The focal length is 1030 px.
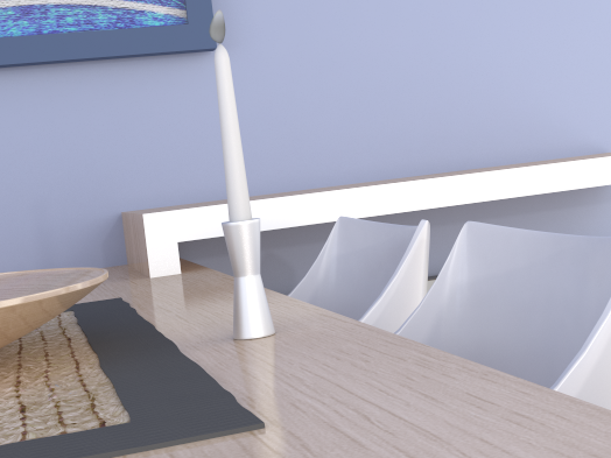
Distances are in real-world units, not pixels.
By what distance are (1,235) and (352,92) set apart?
35.3 inches

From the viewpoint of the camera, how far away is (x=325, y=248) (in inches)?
77.4

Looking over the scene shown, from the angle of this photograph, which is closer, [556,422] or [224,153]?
[556,422]

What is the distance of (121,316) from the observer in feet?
4.58

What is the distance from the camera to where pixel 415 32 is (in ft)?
8.51

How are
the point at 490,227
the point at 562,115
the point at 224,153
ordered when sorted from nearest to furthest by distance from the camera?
the point at 224,153 → the point at 490,227 → the point at 562,115

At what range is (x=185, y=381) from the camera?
0.88 metres

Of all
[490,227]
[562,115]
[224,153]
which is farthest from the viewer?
[562,115]

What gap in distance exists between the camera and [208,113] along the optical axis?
2.46 metres

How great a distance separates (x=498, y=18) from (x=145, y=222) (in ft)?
3.88

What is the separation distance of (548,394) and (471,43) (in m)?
2.04

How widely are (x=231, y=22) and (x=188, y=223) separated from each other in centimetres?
68

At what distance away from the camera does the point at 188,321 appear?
4.24 ft

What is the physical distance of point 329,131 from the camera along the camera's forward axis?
2.54 m

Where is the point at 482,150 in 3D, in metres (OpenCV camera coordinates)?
(0.46, -0.20, 2.65)

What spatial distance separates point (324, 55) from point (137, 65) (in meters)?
0.46

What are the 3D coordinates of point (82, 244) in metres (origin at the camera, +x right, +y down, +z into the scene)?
(-0.51, 0.03, 2.40)

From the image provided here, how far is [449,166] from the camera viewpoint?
263cm

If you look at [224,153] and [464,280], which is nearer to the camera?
[224,153]

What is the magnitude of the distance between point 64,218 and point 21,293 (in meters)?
1.14

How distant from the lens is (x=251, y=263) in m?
1.09

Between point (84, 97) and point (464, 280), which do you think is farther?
point (84, 97)

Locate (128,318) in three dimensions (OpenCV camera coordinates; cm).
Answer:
(-23, 12, 136)
